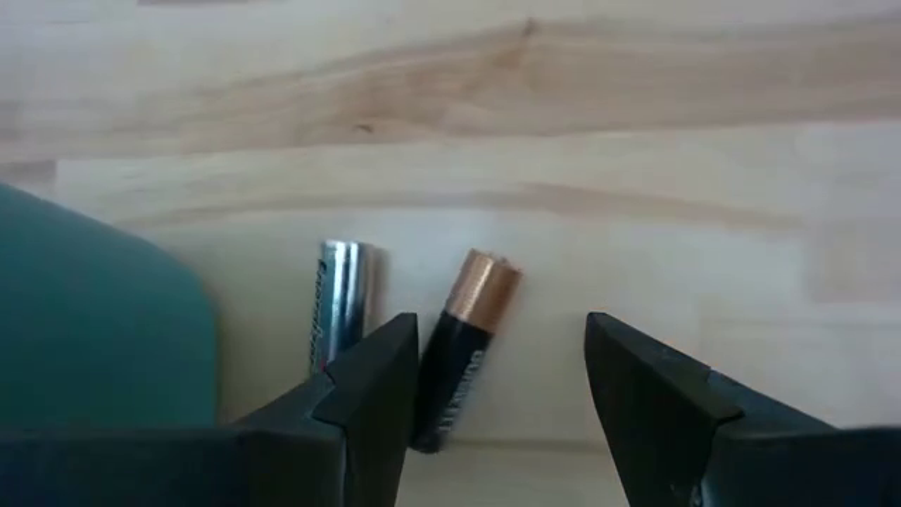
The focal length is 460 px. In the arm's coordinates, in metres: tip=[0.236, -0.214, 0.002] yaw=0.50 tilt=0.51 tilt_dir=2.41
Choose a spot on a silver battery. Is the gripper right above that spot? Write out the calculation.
Silver battery: at (348, 258)
Spot straight below the gripper: (501, 333)
Gap right in the picture ≈ -0.038 m
Gap up in the picture ≈ 0.018 m
Picture right, in the arm's axes = (cos(yaw), sin(yaw)) = (cos(0.50), sin(0.50)) = (0.878, 0.479)
Picture up, in the arm's axes = (-sin(yaw), cos(yaw)) = (-0.479, 0.878)
Move = gap right · picture right + gap up · picture up = -0.038 · (0.878, 0.479) + 0.018 · (-0.479, 0.878) = (-0.042, -0.002) m
Goal = tip + move = (0.236, -0.214) + (-0.042, -0.002) = (0.194, -0.216) m
Distance to move = √((-0.042)² + (-0.002)²) = 0.042 m
Lined up (within 0.02 m)? 0.042 ≥ 0.02, so no
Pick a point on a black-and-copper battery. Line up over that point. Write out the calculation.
Black-and-copper battery: at (486, 283)
Spot straight below the gripper: (501, 333)
Gap right in the picture ≈ -0.004 m
Gap up in the picture ≈ 0.011 m
Picture right, in the arm's axes = (cos(yaw), sin(yaw)) = (cos(0.50), sin(0.50)) = (0.878, 0.479)
Picture up, in the arm's axes = (-sin(yaw), cos(yaw)) = (-0.479, 0.878)
Move = gap right · picture right + gap up · picture up = -0.004 · (0.878, 0.479) + 0.011 · (-0.479, 0.878) = (-0.009, 0.008) m
Goal = tip + move = (0.236, -0.214) + (-0.009, 0.008) = (0.227, -0.206) m
Distance to move = √((-0.009)² + 0.008²) = 0.012 m
Lined up before moving (within 0.02 m)? 0.012 < 0.02, so yes
